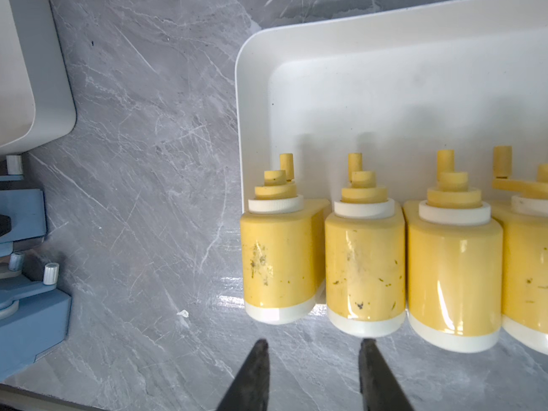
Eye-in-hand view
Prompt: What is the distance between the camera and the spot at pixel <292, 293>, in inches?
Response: About 6.6 in

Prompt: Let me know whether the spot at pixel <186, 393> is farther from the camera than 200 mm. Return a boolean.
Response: True

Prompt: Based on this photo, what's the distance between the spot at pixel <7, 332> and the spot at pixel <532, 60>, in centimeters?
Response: About 49.9 cm

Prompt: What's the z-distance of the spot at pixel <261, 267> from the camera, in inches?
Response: About 6.6 in

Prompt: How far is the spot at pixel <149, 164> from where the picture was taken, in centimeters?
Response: About 30.8 cm

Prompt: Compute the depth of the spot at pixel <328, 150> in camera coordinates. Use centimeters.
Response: About 23.0 cm

